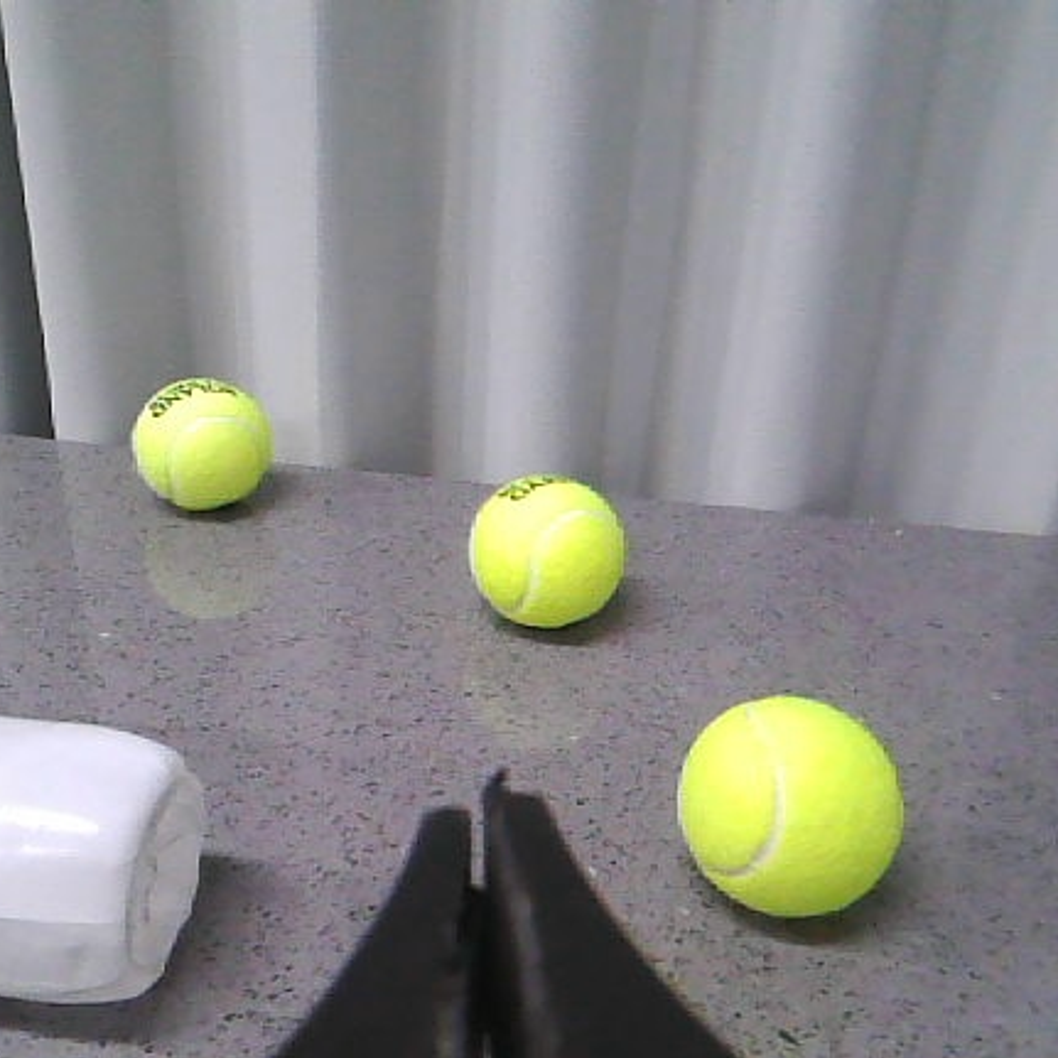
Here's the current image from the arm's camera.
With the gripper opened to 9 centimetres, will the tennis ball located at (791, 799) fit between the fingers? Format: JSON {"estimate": true}
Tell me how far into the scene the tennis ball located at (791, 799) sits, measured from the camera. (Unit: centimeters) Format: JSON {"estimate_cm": 35.0}
